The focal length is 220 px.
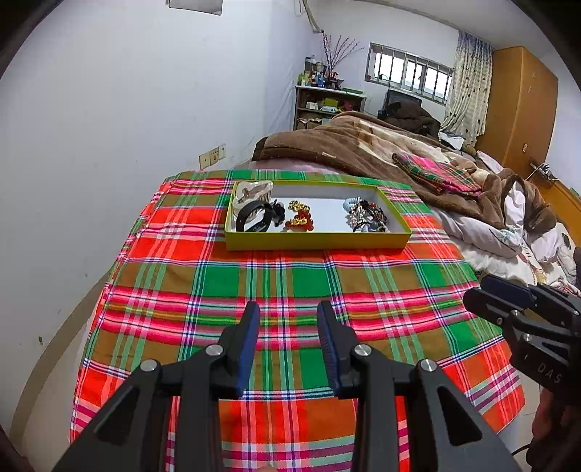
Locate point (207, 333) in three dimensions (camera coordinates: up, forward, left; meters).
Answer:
(-0.086, 0.210, 0.082)

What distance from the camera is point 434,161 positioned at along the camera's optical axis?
0.924 meters

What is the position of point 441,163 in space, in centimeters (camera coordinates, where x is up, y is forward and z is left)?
(43.6, 86.6, -77.7)

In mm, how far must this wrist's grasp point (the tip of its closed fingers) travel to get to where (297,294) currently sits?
128

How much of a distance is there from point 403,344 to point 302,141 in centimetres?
59.1

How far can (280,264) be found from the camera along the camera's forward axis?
0.286 metres

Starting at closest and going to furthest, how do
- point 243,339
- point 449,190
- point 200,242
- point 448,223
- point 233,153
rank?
point 243,339 < point 200,242 < point 448,223 < point 449,190 < point 233,153

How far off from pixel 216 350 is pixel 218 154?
1398 mm

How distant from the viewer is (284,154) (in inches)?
22.88

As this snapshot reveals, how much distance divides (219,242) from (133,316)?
0.157 meters

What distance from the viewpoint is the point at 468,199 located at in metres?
0.685

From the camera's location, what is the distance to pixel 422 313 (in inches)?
9.43

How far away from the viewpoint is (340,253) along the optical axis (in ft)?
1.008

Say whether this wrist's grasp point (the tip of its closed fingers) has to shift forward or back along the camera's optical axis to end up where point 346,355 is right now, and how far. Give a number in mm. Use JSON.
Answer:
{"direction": "back", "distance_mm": 55}

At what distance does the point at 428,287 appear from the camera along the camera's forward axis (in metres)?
0.271

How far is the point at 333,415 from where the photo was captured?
0.508 ft

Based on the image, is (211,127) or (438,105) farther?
(438,105)

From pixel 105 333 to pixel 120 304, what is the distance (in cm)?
4.4

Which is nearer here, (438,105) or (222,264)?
(222,264)

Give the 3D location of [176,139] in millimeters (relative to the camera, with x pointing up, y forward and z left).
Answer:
(545, 911, 545)

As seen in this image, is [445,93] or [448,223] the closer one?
[448,223]

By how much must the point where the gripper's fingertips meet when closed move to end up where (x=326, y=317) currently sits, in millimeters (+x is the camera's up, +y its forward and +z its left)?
(3, -29, -19)

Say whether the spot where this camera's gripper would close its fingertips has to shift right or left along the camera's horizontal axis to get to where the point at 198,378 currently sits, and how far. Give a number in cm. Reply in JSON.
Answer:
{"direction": "left", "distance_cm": 2.9}

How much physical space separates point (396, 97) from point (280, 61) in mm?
1337

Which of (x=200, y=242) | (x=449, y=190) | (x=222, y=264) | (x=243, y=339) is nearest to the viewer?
(x=243, y=339)

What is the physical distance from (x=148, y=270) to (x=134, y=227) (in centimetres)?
12.5

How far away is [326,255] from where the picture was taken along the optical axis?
0.996ft
